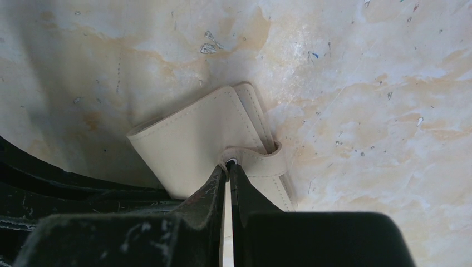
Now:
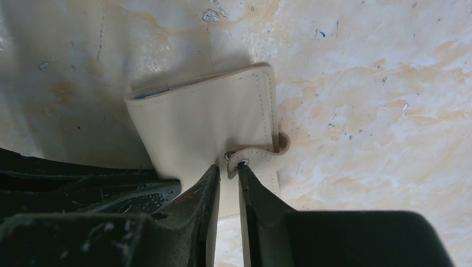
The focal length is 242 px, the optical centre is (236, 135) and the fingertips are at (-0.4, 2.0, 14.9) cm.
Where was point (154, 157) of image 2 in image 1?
[163, 180]
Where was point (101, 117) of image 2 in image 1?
[122, 141]
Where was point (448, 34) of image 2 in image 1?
[456, 44]
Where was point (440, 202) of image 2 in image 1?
out of view
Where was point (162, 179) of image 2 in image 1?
[174, 199]
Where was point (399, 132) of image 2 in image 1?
[418, 147]
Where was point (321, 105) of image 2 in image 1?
[324, 123]
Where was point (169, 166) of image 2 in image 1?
[178, 186]
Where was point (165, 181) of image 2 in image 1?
[177, 200]
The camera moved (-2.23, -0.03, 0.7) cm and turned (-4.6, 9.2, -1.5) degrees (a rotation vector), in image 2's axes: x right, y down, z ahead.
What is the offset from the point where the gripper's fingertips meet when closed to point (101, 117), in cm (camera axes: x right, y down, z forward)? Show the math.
In image 1: (122, 141)
Lens distortion: small
Corrected for the turn = (122, 141) rotated by (4.6, -9.2, 1.5) degrees = (70, 117)
Parallax in x = 70 − 101 = -31 px
Pixels from centre = 70 − 236 = -166 px
Depth = (focal length × move right − pixels from centre × move ahead) / parallax = (242 × (-2.23) − (-166) × 0.7) / (-31) = (-539.66 − (-116.2)) / (-31) = -423.46 / (-31) = 13.7 cm
Right of the camera = (x − centre x) × depth / focal length = (101 − 236) × 13.7 / 242 = -7.6 cm
Down from the camera = (y − centre y) × depth / focal length = (117 − 135) × 13.7 / 242 = -1.0 cm
Offset = (right, down, depth) − fingertips = (-7.6, -1.0, 13.7) − (-0.4, 2.0, 14.9) = (-7.2, -3.0, -1.2) cm
Between the fingers? no
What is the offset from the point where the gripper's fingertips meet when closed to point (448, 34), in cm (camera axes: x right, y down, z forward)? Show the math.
In image 1: (456, 44)
Lens distortion: small
Corrected for the turn = (456, 44) rotated by (4.6, -9.2, 1.5) degrees = (401, 39)
Parallax in x = 401 − 448 = -47 px
Pixels from centre = 401 − 236 = 165 px
Depth = (focal length × move right − pixels from centre × move ahead) / parallax = (242 × (-2.23) − 165 × 0.7) / (-47) = (-539.66 − 115.5) / (-47) = -655.16 / (-47) = 13.9 cm
Right of the camera ≈ 12.4 cm
Down from the camera ≈ -5.9 cm
Offset = (right, down, depth) − fingertips = (12.4, -5.9, 13.9) − (-0.4, 2.0, 14.9) = (12.8, -7.9, -1.0) cm
Between the fingers? no
